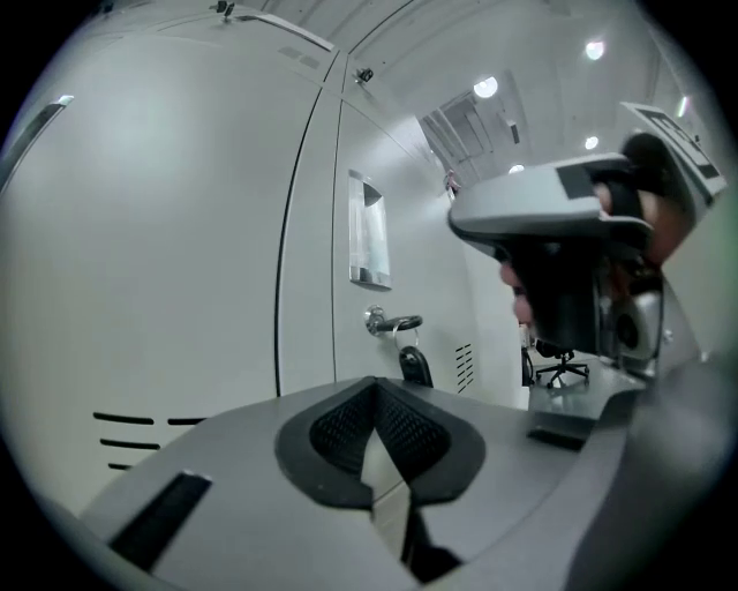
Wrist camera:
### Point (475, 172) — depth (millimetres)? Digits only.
3924

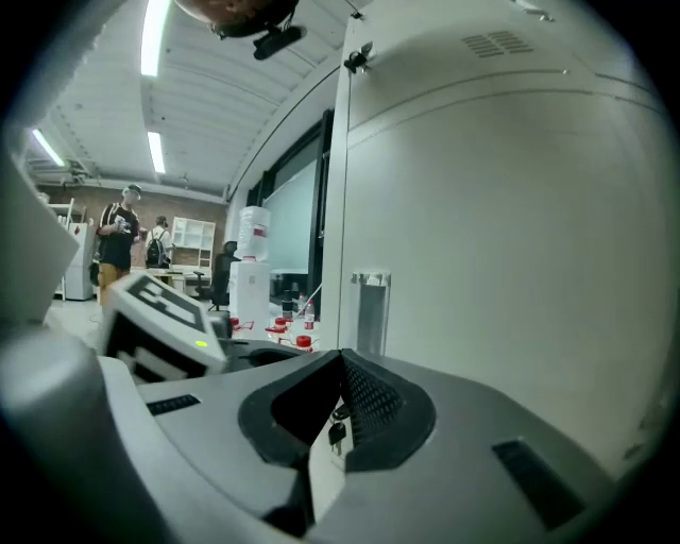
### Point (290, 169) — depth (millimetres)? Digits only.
2058

